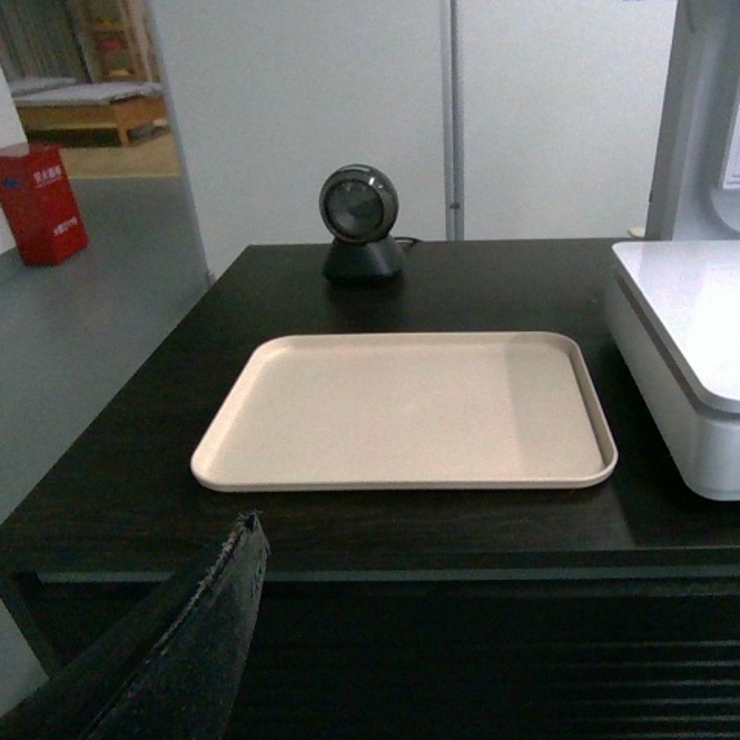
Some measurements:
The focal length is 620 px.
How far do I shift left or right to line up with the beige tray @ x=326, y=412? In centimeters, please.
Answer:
11.4 centimeters left.
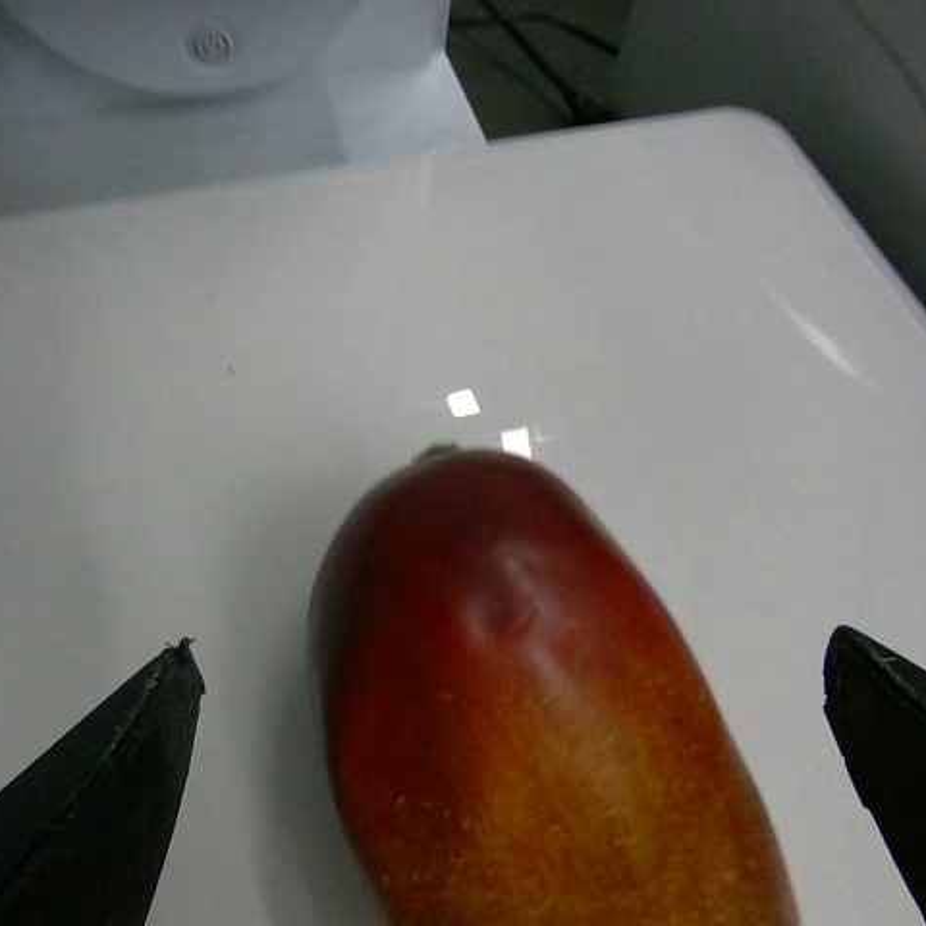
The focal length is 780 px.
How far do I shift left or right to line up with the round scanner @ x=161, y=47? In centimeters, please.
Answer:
9.5 centimeters left.
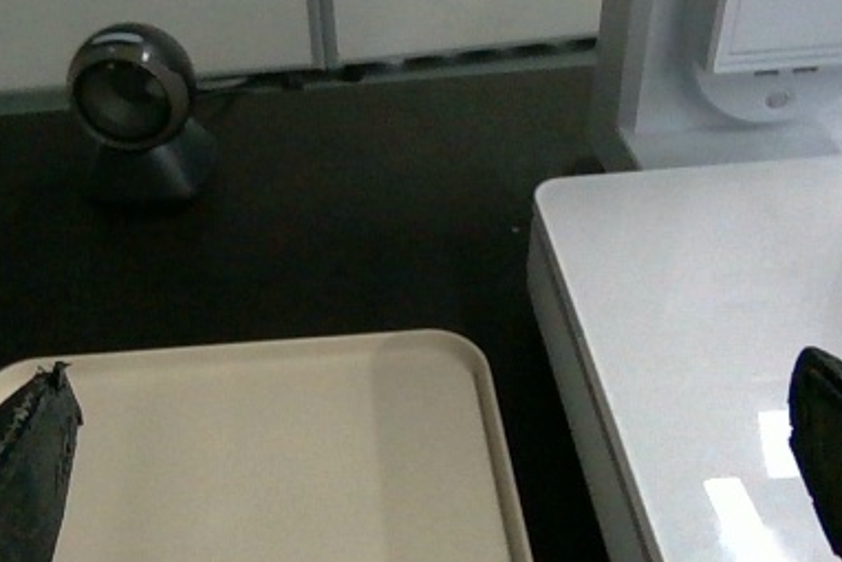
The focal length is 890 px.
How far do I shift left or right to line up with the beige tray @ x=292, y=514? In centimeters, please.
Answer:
3.7 centimeters left.
